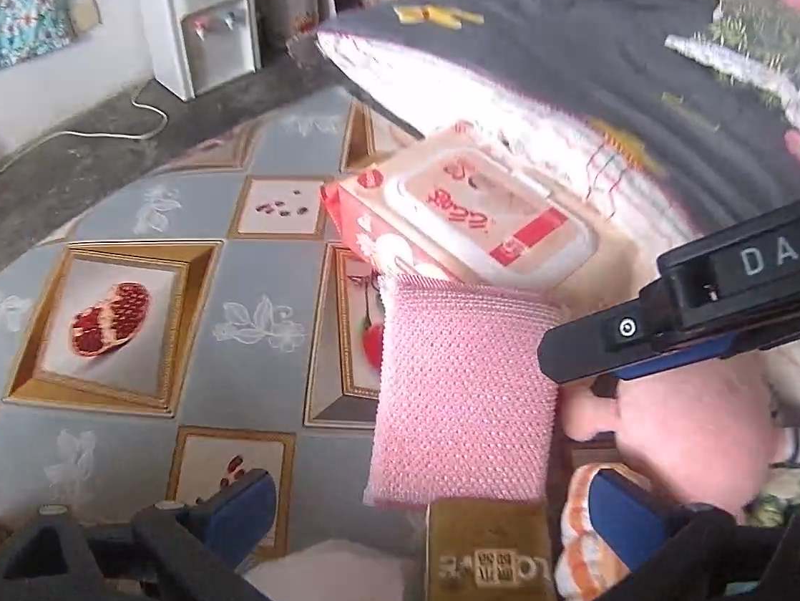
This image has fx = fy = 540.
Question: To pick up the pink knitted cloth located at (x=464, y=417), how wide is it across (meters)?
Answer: About 0.080 m.

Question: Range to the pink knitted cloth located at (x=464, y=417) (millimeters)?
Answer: About 241 mm.

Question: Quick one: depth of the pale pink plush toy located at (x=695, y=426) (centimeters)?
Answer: About 22.2 cm.

